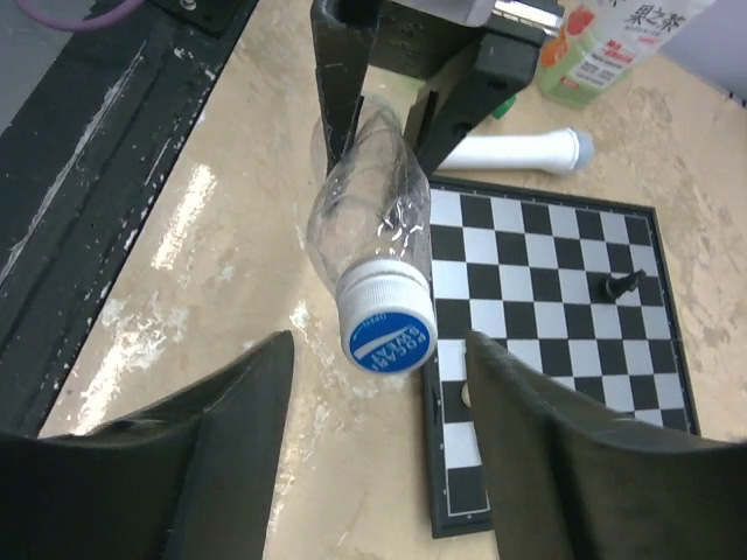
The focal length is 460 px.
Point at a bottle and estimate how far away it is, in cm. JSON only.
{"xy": [367, 232], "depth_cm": 16.1}
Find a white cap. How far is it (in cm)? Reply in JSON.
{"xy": [385, 308], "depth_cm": 13.1}
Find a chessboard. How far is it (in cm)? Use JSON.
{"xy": [525, 259], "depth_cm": 45.4}
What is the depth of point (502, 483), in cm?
10.2
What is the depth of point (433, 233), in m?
0.425
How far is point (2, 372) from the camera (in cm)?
30.2
